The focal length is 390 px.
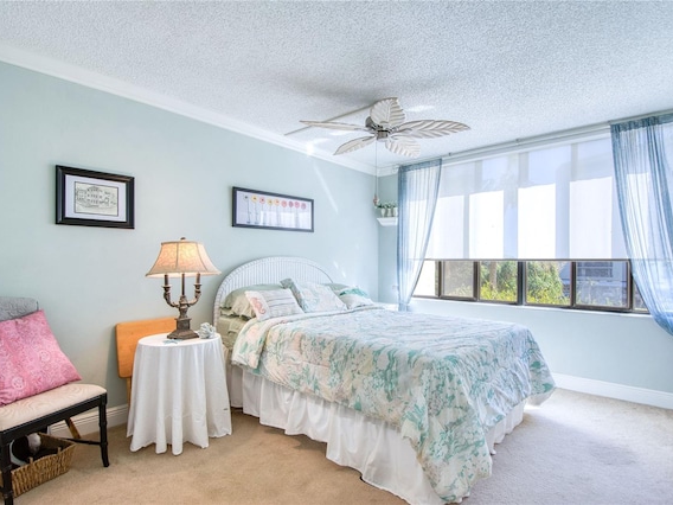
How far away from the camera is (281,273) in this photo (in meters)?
4.31

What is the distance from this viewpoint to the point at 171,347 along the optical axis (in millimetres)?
2640

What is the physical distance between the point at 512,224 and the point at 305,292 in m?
2.53

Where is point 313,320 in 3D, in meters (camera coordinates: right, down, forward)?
(-0.19, 0.58, 3.32)

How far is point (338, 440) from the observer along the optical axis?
2534 millimetres

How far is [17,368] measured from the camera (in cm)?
223

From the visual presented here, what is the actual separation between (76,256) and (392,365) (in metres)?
2.43

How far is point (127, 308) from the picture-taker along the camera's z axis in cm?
319

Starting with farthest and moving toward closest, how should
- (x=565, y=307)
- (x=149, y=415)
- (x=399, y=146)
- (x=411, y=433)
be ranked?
(x=565, y=307) → (x=399, y=146) → (x=149, y=415) → (x=411, y=433)

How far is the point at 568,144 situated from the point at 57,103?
4614mm

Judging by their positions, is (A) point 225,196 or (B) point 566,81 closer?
(B) point 566,81

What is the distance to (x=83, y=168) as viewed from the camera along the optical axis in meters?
2.95

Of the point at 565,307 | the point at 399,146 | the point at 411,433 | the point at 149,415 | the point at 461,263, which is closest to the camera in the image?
the point at 411,433

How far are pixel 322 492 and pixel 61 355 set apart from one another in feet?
5.95

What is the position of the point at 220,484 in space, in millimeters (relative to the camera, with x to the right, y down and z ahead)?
(-671, 1348, 2287)

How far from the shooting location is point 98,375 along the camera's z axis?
3029 mm

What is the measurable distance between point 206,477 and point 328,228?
3208 millimetres

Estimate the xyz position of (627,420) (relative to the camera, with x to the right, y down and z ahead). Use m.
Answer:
(2.44, 1.40, 3.21)

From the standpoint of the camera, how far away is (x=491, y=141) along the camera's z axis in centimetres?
448

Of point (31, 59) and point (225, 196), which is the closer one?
point (31, 59)

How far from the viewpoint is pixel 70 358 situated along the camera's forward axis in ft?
9.45

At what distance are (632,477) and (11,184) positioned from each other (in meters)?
4.39

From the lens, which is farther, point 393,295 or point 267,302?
point 393,295
